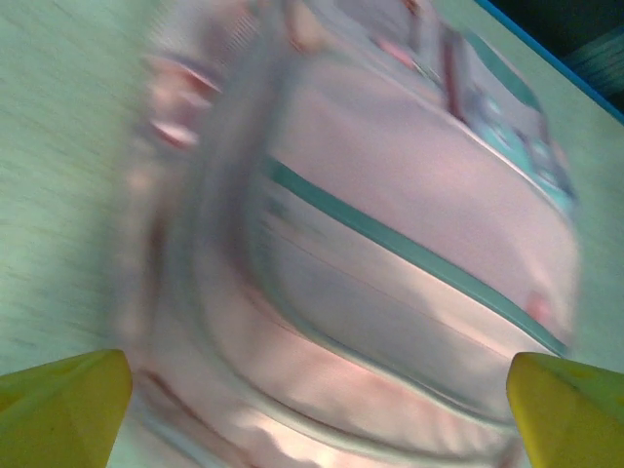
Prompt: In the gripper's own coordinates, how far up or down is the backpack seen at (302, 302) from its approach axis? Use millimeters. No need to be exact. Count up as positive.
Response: -25

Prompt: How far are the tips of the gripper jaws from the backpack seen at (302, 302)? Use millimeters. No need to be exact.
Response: 66

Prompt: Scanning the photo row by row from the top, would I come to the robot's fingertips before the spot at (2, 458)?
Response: yes

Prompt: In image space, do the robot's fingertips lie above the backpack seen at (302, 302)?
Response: no

